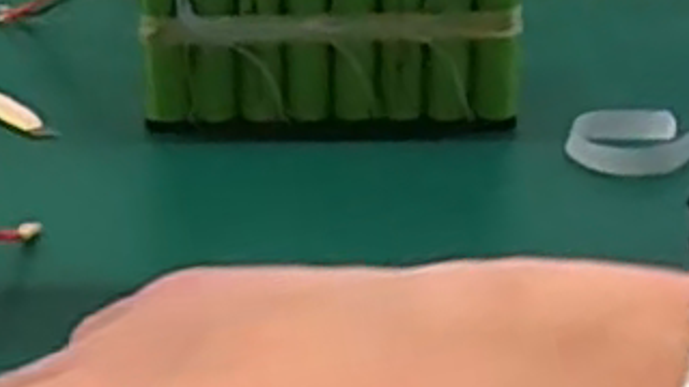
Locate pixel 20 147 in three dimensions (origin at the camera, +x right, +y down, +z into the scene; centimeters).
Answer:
(-23.4, -3.3, 96.6)

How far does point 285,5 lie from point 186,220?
0.552 ft

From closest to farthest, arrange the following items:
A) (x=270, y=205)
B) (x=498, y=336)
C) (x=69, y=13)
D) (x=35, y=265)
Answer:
(x=498, y=336) < (x=35, y=265) < (x=270, y=205) < (x=69, y=13)

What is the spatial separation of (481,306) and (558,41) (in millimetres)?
942

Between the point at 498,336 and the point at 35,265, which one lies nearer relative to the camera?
the point at 498,336

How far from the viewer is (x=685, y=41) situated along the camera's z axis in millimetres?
1096

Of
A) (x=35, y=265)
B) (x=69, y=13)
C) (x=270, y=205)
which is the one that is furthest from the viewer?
(x=69, y=13)

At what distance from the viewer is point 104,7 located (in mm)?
1281

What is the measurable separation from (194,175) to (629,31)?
16.15 inches

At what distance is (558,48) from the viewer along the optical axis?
1119 mm

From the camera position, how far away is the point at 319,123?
98.3 centimetres

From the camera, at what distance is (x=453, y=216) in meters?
0.89

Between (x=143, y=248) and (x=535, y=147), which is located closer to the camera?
(x=143, y=248)

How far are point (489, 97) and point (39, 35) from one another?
1.476 feet

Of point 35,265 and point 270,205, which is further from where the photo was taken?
point 270,205

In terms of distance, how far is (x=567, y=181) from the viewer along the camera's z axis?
922 millimetres

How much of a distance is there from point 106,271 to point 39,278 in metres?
0.04

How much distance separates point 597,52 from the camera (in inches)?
43.59

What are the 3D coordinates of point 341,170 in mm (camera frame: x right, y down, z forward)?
(-2, -16, 952)

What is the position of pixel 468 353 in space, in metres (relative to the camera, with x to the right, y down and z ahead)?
(0.019, 0.024, 0.204)

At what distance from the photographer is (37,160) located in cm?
94.4

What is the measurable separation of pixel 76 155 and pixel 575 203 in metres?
0.35

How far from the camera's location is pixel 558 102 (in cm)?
104.9
